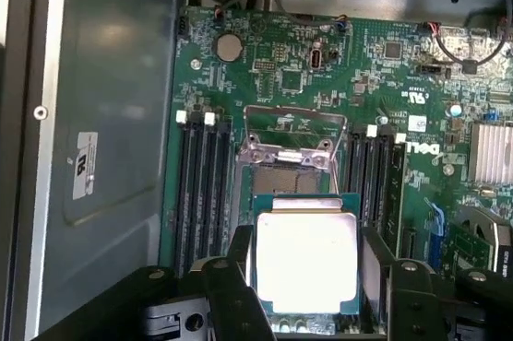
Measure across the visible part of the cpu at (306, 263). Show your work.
Real span ≈ 4.2 cm
Opposite edges: (306, 197), (306, 313)
Apparent span = 313 − 197 = 116 px
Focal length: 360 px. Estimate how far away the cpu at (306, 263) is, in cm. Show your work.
Depth = focal length × real span ÷ apparent span = 360 × 4.2 ÷ 116 = 13.0 cm
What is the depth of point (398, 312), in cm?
7.9
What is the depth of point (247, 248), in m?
0.121
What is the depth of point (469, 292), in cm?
9.4
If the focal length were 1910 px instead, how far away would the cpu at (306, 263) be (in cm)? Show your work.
Depth = focal length × real span ÷ apparent span = 1910 × 4.2 ÷ 116 = 69.2 cm
